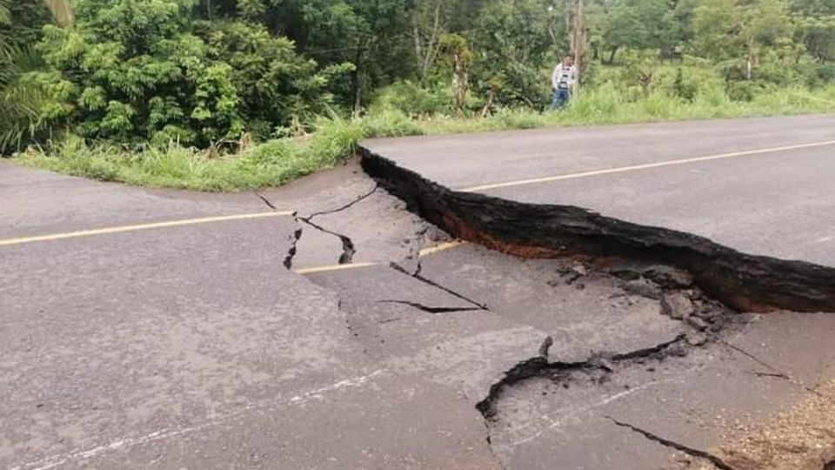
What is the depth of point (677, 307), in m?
4.531
